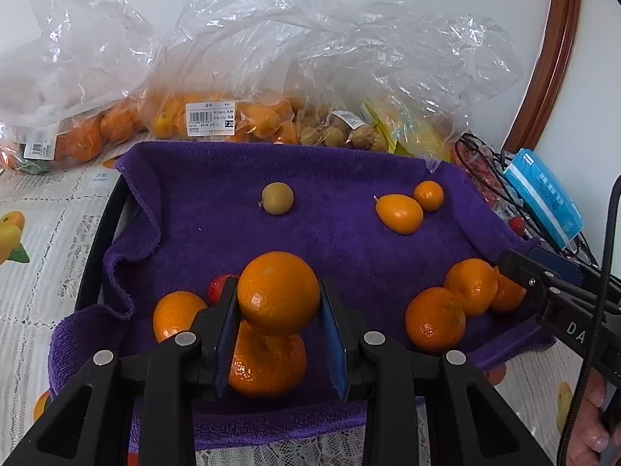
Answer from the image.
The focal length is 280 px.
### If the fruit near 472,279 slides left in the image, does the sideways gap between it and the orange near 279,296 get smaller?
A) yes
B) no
A

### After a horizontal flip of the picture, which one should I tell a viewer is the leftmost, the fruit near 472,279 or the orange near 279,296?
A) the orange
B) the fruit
B

